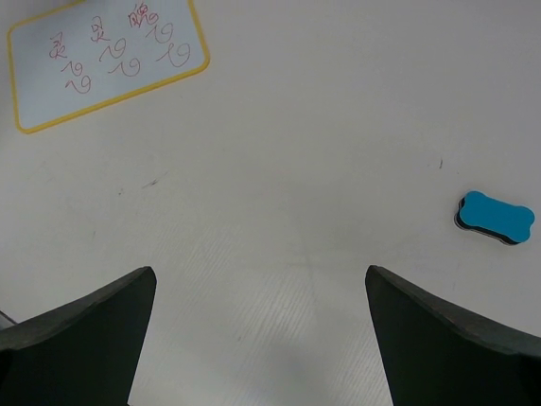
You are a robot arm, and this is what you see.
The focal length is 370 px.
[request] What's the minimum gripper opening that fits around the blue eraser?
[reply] approximately 3.9 cm
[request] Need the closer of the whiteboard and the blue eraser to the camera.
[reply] the blue eraser
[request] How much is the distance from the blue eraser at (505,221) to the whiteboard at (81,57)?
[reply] approximately 61.6 cm
